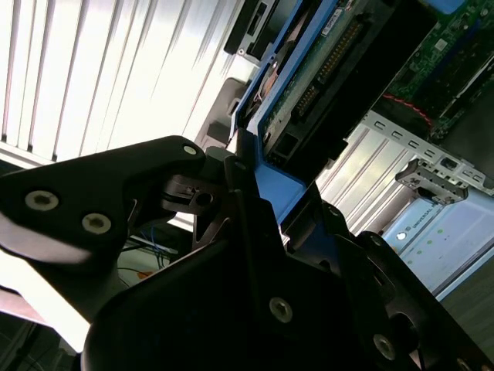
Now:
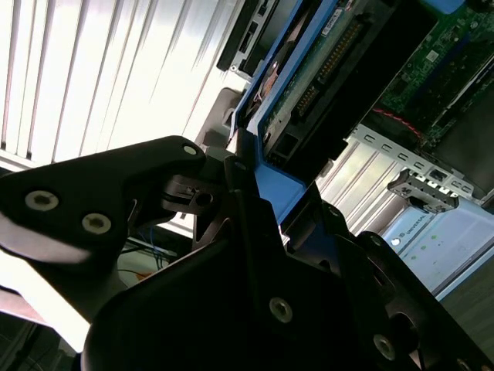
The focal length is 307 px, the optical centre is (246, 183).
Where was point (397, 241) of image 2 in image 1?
[403, 235]
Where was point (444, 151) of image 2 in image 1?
[452, 142]
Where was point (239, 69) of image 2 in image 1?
[247, 52]
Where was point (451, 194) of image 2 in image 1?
[460, 185]
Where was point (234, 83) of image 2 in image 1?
[239, 72]
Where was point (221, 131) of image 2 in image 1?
[225, 123]
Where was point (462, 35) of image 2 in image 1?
[472, 22]
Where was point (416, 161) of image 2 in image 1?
[427, 149]
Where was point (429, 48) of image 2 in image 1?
[438, 36]
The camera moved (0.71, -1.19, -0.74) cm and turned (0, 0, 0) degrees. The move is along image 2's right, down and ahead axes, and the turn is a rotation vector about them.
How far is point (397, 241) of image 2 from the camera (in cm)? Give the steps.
In image 1: (403, 235)
Lens distortion: small
With the camera's turn undone = (403, 235) rotated by (0, 0, 0) degrees = (403, 235)
Shift in x = 403 - 397 = 6 px, too small to triangulate
Estimated depth: about 55.3 cm
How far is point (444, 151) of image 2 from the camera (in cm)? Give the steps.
In image 1: (452, 142)
Lens distortion: small
With the camera's turn undone = (452, 142) rotated by (0, 0, 0) degrees = (452, 142)
Shift in y = 142 - 151 = -9 px, too small to triangulate
Estimated depth: about 45.7 cm
